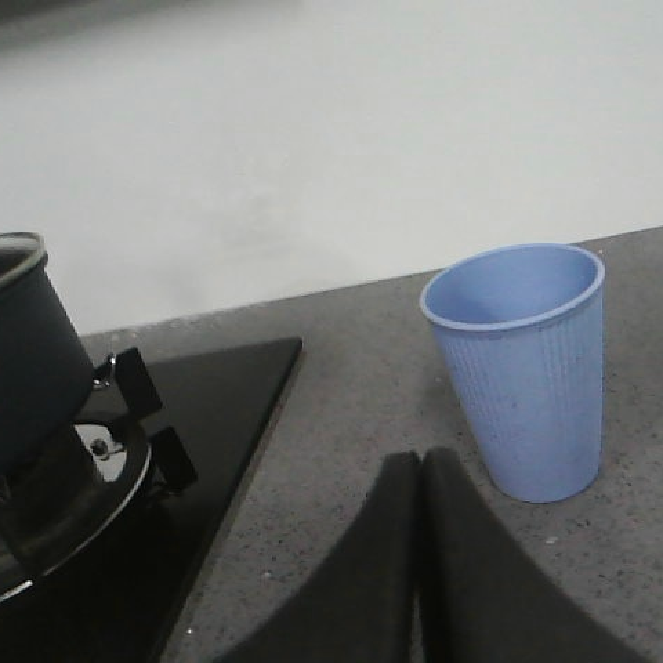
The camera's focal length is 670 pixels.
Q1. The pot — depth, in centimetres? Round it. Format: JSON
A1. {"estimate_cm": 34}

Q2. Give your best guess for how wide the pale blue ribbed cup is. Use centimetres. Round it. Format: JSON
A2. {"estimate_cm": 7}

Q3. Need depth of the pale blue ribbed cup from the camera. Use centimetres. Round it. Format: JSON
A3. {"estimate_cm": 29}

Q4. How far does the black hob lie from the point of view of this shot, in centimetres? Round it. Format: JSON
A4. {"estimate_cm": 32}

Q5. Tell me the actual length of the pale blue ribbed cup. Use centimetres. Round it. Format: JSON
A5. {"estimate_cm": 12}

